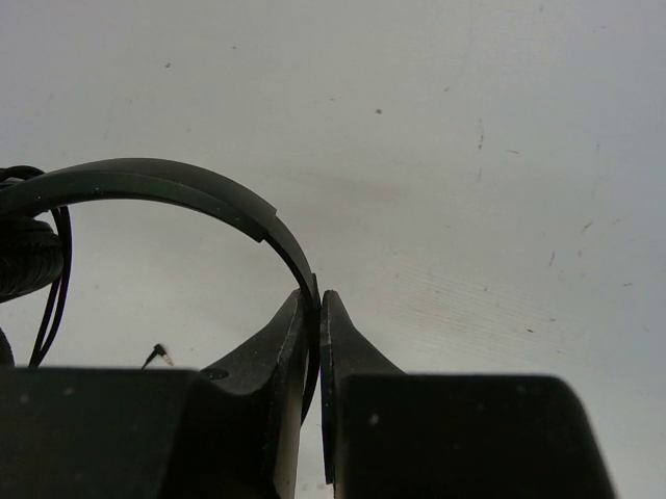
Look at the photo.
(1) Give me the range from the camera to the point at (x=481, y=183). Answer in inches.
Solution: approximately 15.7 inches
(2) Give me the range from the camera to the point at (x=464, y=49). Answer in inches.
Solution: approximately 17.0 inches
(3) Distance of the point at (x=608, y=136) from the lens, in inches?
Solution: approximately 15.0 inches
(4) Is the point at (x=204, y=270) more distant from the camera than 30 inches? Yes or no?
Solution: no
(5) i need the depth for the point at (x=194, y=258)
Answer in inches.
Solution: approximately 17.7 inches
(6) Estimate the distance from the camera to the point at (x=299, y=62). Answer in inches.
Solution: approximately 18.7 inches
